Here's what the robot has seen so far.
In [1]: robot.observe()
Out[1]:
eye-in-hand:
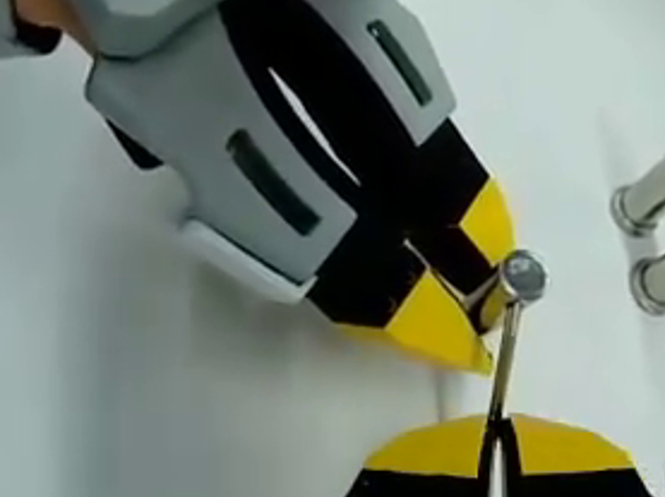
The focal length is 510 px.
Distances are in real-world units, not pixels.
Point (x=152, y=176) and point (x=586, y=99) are 8 inches apart.
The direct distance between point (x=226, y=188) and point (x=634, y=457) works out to 7 inches.
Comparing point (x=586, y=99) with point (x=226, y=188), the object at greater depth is point (x=586, y=99).
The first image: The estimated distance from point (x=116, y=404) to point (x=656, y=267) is 8 inches.
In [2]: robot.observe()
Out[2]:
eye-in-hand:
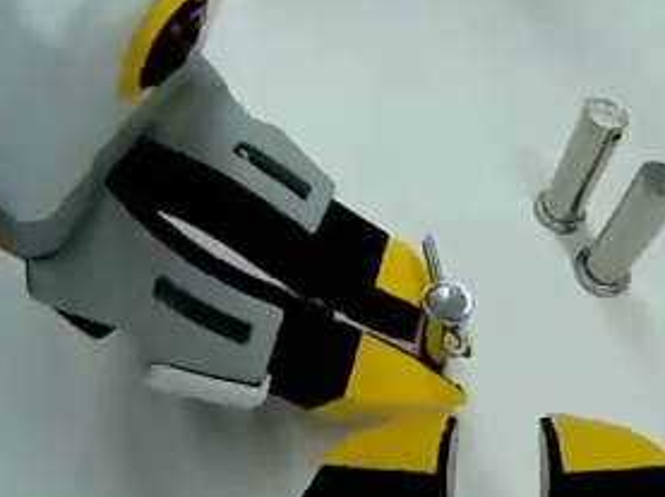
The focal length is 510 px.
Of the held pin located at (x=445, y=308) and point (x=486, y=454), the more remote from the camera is point (x=486, y=454).
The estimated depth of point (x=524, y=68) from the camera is 12 inches.
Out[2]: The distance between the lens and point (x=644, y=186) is 6 inches.
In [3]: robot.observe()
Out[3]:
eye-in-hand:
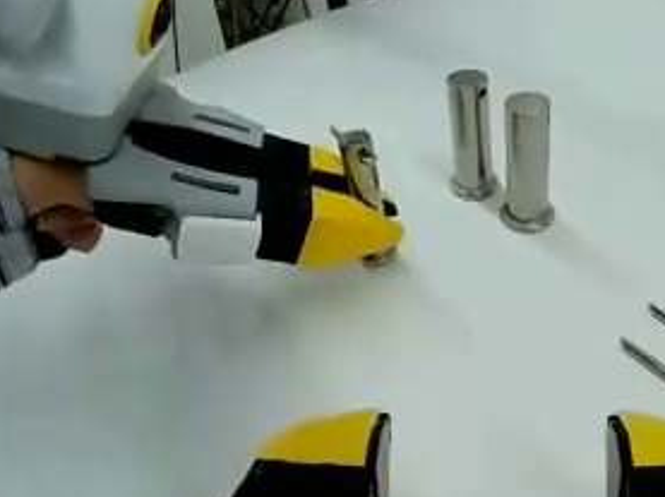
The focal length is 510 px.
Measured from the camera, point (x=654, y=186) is 9 inches away.
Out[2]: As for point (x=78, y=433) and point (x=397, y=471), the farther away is point (x=78, y=433).
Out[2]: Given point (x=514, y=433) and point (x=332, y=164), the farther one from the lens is point (x=332, y=164).
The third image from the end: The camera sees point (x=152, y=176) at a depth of 7 inches.
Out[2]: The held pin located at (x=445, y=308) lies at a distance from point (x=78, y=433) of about 6 inches.
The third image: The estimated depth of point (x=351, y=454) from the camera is 4 inches.
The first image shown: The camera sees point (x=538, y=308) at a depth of 7 inches.
